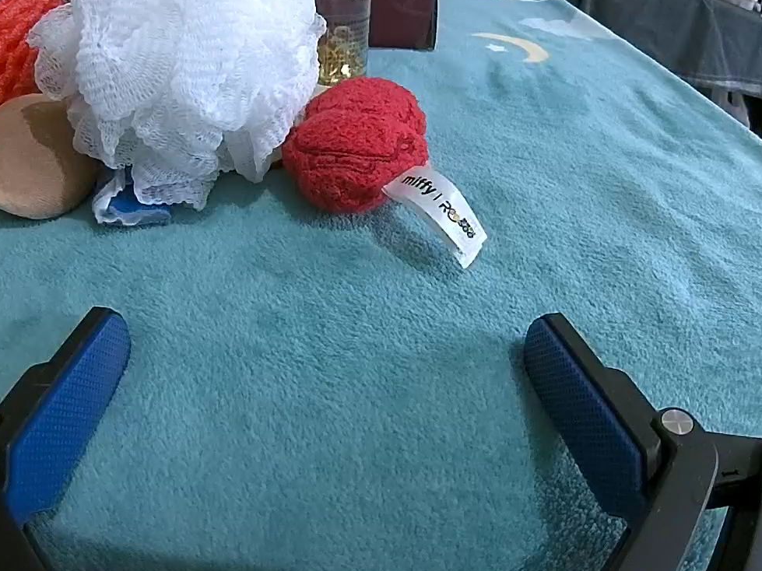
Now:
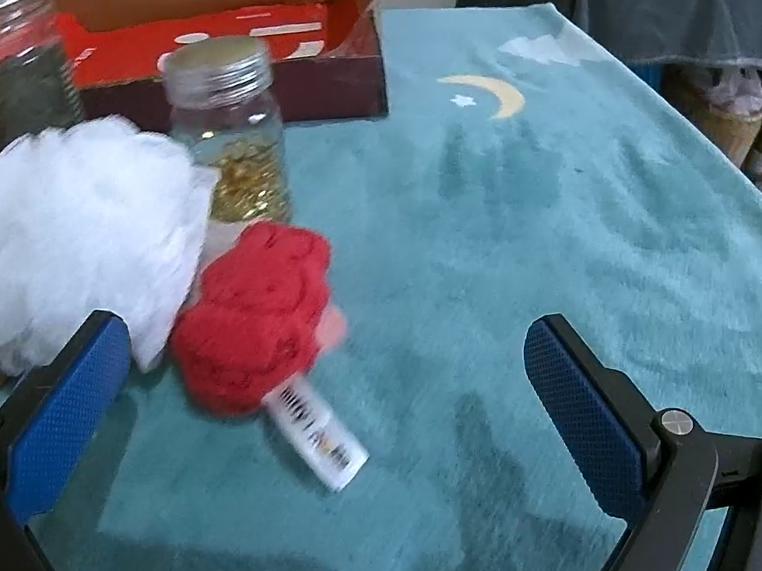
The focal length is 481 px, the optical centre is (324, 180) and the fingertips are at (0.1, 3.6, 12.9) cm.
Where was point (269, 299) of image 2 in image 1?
[387, 106]
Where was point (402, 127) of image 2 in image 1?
[448, 57]
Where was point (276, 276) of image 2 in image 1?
[389, 94]
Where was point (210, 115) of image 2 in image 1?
out of view
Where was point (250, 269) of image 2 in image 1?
[363, 89]
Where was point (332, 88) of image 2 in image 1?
[390, 14]
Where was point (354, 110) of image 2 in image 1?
[404, 40]
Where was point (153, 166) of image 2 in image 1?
out of view
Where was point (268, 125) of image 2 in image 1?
[361, 6]
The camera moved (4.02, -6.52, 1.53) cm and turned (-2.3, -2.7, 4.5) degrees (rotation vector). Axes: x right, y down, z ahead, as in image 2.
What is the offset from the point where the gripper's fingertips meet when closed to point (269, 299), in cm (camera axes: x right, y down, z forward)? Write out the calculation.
Match in image 1: (387, 106)
Lens distortion: small
Corrected for the turn = (387, 106) rotated by (2.3, 2.7, -4.5) degrees = (404, 80)
Disparity in y = 80 - 299 = -219 px
Pixels from centre = 80 - 180 = -100 px
Depth = (focal length * move down - pixels from centre * move ahead) / disparity = (481 * (-6.52) - (-100) * 1.53) / (-219) = (-3136.12 - (-153)) / (-219) = -2983.12 / (-219) = 13.6 cm
Right of the camera = (x - centre x) * depth / focal length = (269 - 324) * 13.6 / 481 = -1.6 cm
Down from the camera = (y - centre y) * depth / focal length = (299 - 180) * 13.6 / 481 = 3.4 cm
From the fingertips = (right, down, depth) - fingertips = (-1.6, 3.4, 13.6) - (0.1, 3.6, 12.9) = (-1.7, -0.2, 0.7) cm
If I closed now, would that point be between the fingertips? maybe
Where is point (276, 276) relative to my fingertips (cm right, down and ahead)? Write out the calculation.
Match in image 1: (389, 94)
Lens distortion: small
Corrected for the turn = (389, 94) rotated by (2.3, 2.7, -4.5) degrees = (405, 67)
Disparity in y = 67 - 276 = -209 px
Pixels from centre = 67 - 180 = -113 px
Depth = (focal length * move down - pixels from centre * move ahead) / disparity = (481 * (-6.52) - (-113) * 1.53) / (-209) = (-3136.12 - (-172.89)) / (-209) = -2963.23 / (-209) = 14.2 cm
Right of the camera = (x - centre x) * depth / focal length = (276 - 324) * 14.2 / 481 = -1.4 cm
Down from the camera = (y - centre y) * depth / focal length = (276 - 180) * 14.2 / 481 = 2.8 cm
From the fingertips = (right, down, depth) - fingertips = (-1.4, 2.8, 14.2) - (0.1, 3.6, 12.9) = (-1.5, -0.8, 1.3) cm
If I closed now, would that point be between the fingertips? maybe
